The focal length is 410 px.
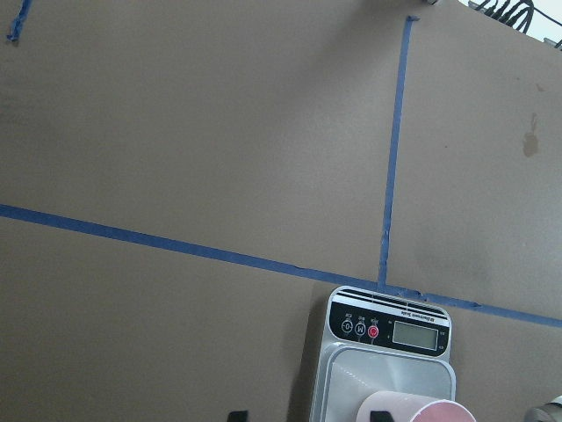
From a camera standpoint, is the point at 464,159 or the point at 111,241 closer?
the point at 111,241

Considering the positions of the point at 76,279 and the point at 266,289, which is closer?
the point at 76,279

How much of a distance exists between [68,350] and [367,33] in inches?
18.02

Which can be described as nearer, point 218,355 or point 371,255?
point 218,355

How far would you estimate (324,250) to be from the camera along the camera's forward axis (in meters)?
0.425

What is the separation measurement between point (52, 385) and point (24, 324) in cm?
5.3

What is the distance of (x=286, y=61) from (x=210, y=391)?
1.122 ft

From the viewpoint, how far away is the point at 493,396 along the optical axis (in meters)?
0.465

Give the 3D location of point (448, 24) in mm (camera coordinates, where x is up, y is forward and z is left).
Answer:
(250, 539, -221)

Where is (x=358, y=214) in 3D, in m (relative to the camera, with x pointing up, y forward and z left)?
(-0.001, 0.446, -0.084)

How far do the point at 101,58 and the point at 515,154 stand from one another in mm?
509

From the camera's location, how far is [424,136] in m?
0.495

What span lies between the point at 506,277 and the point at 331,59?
0.338 m

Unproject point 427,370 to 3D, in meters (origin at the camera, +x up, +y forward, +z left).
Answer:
(-0.157, 0.409, -0.146)

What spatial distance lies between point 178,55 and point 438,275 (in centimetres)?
36.8

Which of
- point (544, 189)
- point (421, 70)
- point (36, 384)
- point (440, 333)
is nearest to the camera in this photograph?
point (36, 384)

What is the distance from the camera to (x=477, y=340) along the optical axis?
470mm

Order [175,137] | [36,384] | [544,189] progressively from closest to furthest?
[36,384] < [175,137] < [544,189]

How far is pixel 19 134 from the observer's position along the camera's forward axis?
347 mm

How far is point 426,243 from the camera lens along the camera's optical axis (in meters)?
0.469

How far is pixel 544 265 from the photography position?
20.72 inches

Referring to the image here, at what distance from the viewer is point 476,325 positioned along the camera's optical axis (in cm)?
47.4

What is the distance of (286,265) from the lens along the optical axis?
0.408 meters
